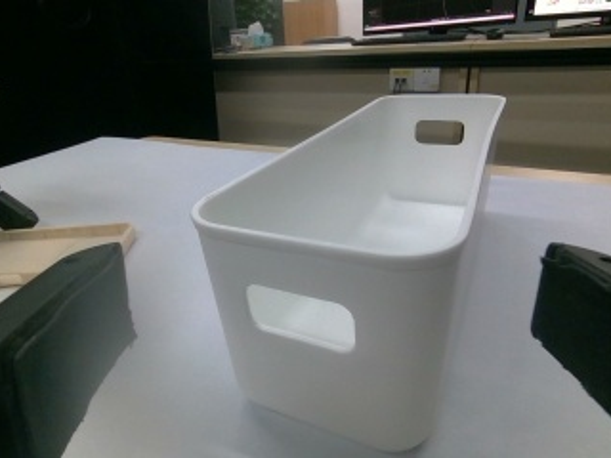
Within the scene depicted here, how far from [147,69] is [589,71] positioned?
1468mm

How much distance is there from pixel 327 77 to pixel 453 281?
157.6cm

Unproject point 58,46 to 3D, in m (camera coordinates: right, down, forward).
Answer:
(-0.884, -0.651, 1.439)

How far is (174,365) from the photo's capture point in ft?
0.71

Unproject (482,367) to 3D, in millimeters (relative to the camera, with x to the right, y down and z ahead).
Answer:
(89, 70, 212)

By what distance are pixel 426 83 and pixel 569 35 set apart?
0.44 m

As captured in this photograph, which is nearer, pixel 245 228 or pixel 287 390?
pixel 287 390

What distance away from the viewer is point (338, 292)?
130 millimetres

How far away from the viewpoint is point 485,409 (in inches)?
7.46

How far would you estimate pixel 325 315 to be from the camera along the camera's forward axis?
0.25 meters

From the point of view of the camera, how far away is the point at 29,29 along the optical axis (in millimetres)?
1345

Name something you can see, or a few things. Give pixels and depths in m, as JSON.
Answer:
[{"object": "bin", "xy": [365, 258], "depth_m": 0.119}, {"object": "case", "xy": [2, 252], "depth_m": 0.342}]

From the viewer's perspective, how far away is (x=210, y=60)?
1398 millimetres

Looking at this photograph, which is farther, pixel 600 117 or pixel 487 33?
pixel 487 33

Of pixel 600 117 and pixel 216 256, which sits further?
pixel 600 117

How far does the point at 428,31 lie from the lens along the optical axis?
5.576 feet

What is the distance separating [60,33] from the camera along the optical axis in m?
1.44

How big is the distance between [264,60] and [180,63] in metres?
0.34
